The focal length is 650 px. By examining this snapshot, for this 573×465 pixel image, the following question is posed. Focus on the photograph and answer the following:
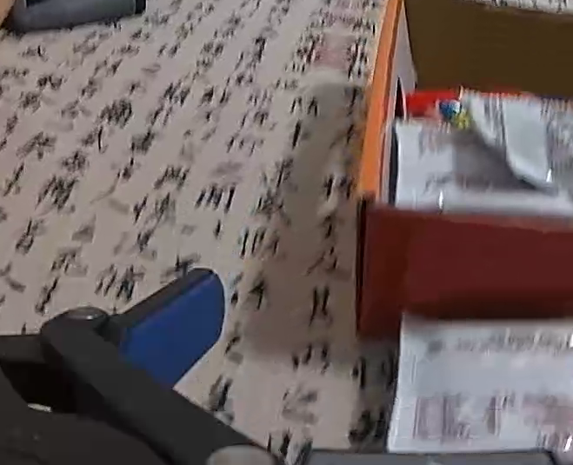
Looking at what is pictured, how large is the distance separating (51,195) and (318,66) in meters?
0.210

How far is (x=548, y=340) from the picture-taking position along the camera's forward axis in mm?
212

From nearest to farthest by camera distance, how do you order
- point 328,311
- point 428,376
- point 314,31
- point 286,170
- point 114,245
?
point 428,376
point 328,311
point 114,245
point 286,170
point 314,31

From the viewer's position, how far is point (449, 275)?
21.9cm

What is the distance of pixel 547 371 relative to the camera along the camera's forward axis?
0.665 feet

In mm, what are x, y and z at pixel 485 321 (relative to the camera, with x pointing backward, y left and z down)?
(-229, -71, 34)

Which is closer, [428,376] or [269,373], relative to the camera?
[428,376]

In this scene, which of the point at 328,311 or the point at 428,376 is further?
the point at 328,311

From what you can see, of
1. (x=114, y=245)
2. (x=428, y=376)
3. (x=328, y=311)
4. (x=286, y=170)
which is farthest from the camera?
(x=286, y=170)

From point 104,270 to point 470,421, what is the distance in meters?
0.169

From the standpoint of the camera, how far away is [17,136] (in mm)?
363

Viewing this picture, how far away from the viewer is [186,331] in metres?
0.125

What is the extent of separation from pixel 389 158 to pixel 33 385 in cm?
19.0

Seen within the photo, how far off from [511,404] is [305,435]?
0.235 feet

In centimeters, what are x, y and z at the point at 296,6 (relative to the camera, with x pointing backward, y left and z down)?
(-53.1, -0.4, -19.0)

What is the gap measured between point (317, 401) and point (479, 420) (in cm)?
6.2

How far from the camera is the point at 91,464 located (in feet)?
0.213

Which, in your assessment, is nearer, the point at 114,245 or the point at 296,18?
the point at 114,245

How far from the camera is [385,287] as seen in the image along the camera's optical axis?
0.754 ft

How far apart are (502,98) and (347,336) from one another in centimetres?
11.9

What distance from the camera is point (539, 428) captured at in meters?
0.188

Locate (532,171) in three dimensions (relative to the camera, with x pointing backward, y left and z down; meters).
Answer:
(-0.234, -0.093, -0.022)

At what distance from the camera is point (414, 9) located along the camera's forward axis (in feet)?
1.248
